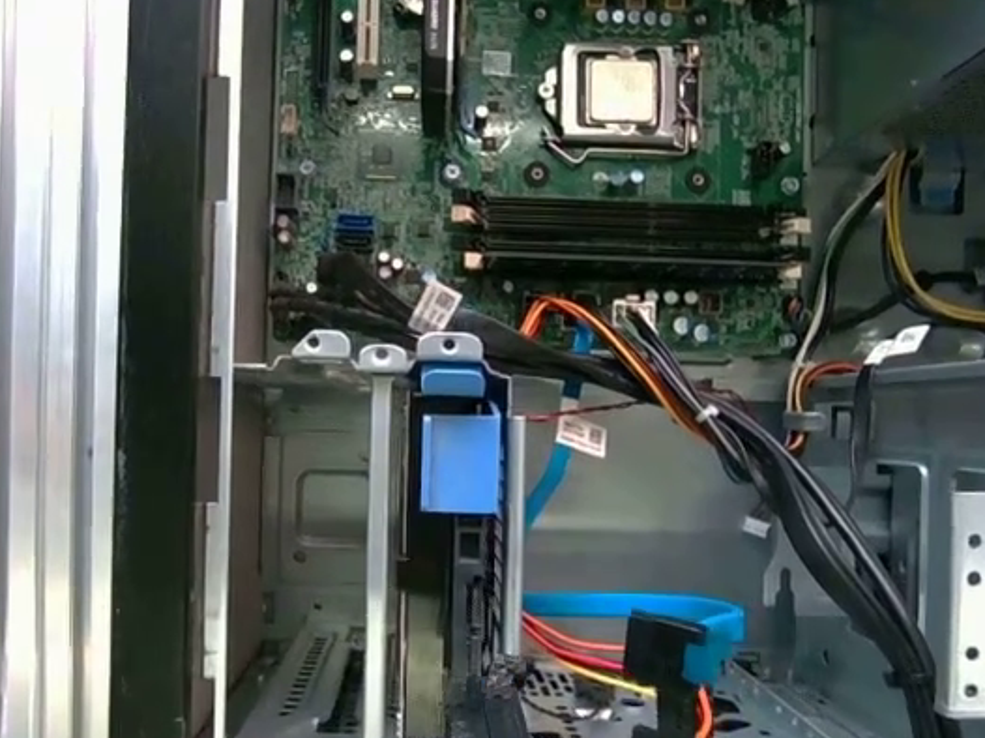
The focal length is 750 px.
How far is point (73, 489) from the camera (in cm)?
35.2
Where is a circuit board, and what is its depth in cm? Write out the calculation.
Position in the image: (358, 154)
Edge pixels: (278, 157), (802, 157)
Size in the image = 802 - 278 = 524 px
True size ≈ 24.2 cm
Depth = focal length × true size / size in the image = 750 × 24.2 / 524 = 34.6 cm
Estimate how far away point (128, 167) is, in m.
0.180
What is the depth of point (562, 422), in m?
0.297
